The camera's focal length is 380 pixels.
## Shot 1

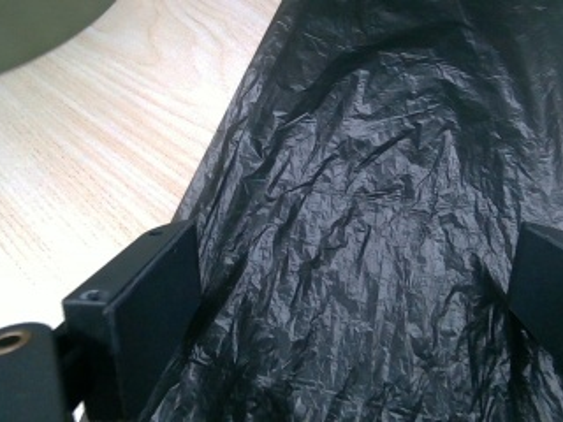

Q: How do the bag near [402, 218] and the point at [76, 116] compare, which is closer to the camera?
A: The bag near [402, 218]
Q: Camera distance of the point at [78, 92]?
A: 146 millimeters
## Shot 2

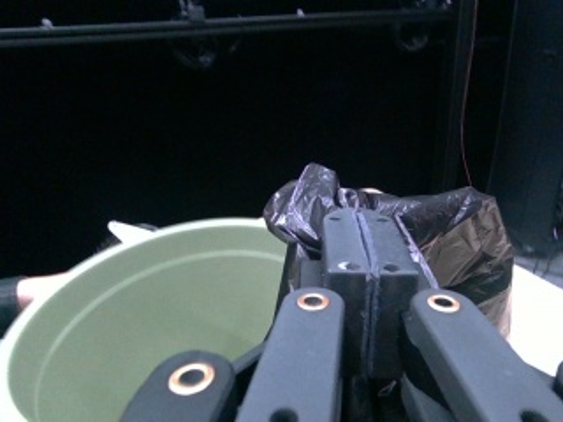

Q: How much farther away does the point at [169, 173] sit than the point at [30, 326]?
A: 1035 millimeters
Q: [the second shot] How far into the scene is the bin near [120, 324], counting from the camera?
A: 326 millimeters
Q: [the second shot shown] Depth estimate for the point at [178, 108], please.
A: 1219 millimeters
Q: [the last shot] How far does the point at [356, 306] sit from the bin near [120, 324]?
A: 295 millimeters
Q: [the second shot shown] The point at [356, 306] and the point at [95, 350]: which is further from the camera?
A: The point at [95, 350]
